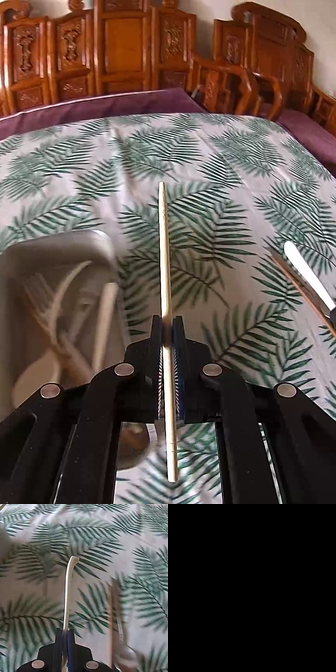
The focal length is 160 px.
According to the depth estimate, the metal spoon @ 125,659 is 182 mm from the camera.
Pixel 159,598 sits 227 mm from the camera.
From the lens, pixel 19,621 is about 204 mm away.
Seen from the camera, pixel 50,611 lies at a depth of 214 mm.
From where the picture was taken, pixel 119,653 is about 186 mm away.
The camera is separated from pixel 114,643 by 192 mm.
